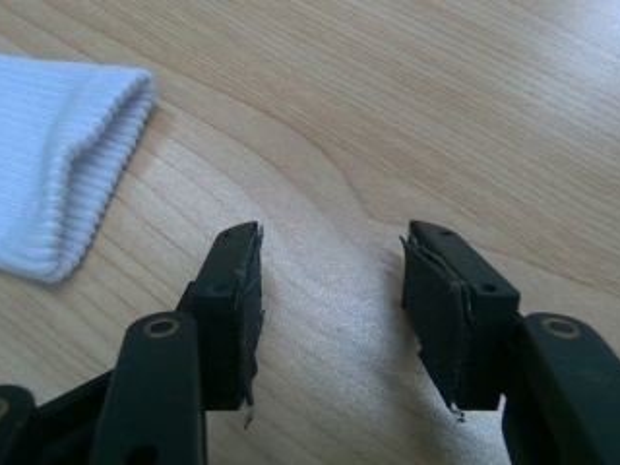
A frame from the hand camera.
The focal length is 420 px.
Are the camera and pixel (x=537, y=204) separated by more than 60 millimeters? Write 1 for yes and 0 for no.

1

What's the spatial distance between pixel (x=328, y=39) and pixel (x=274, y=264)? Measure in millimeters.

85

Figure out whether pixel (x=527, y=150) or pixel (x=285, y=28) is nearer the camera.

pixel (x=527, y=150)

